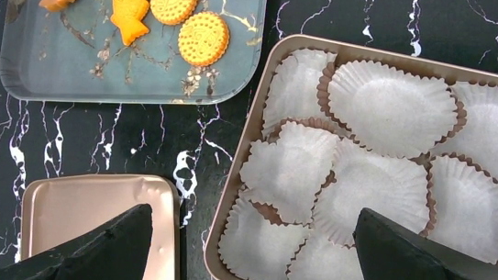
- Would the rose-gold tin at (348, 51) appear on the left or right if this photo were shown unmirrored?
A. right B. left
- A
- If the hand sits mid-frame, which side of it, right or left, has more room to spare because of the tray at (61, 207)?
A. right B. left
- A
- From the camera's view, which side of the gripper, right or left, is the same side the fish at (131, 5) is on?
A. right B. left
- B
